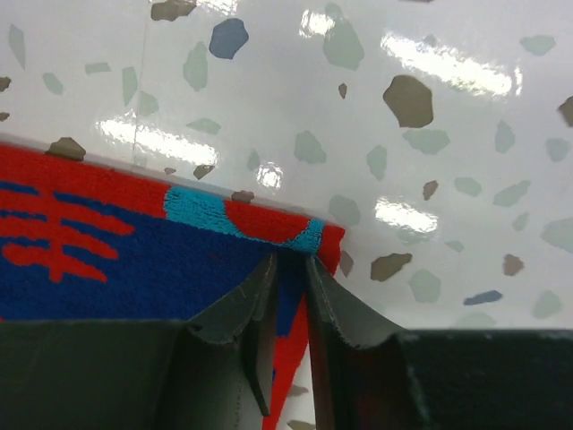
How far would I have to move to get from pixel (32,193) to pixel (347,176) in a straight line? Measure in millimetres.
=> 139 mm
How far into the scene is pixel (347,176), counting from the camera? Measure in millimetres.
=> 144 mm
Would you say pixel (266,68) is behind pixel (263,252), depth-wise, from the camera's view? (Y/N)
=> N
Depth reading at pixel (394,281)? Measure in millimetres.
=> 162 mm
